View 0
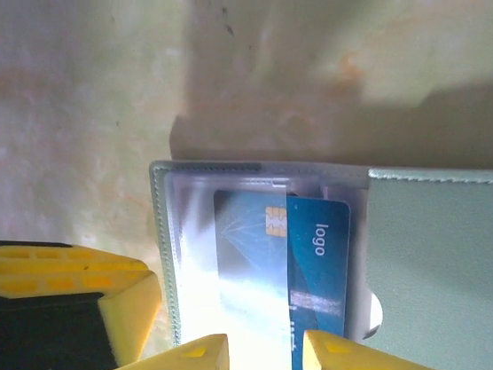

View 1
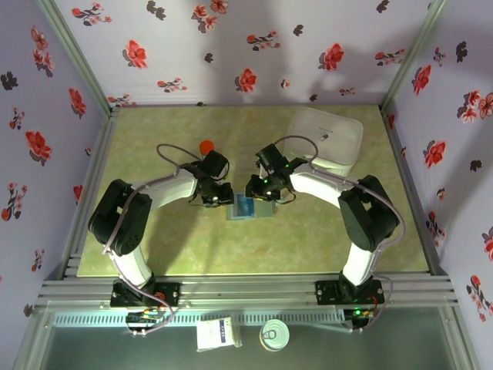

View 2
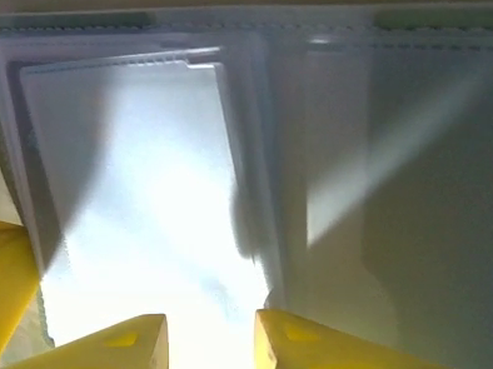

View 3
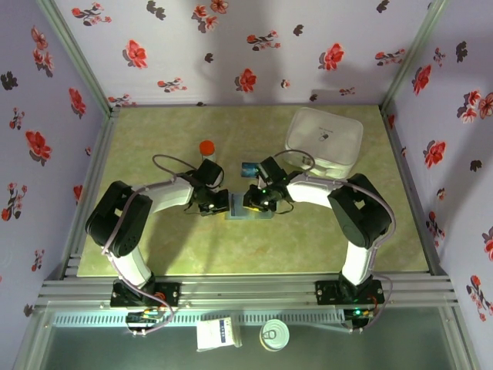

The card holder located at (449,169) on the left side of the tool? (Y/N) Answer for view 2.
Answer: N
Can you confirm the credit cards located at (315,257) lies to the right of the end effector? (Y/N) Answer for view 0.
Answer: Y
